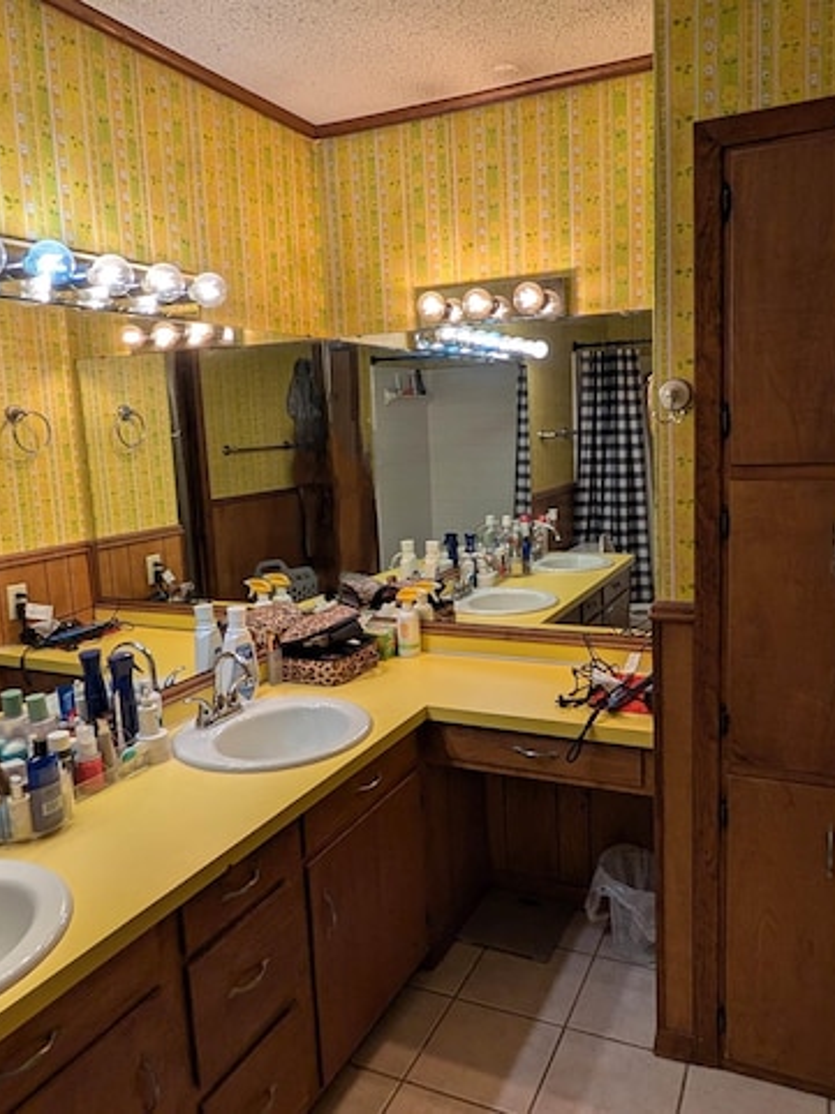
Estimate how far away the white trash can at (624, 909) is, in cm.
250.4
